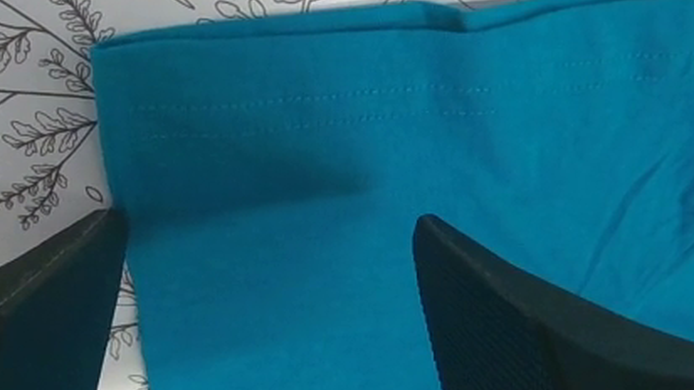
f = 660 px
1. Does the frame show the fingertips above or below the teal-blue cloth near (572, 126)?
Below
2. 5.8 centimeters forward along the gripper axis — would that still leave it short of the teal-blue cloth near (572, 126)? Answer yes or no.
No
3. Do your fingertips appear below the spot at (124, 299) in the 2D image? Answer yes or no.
No
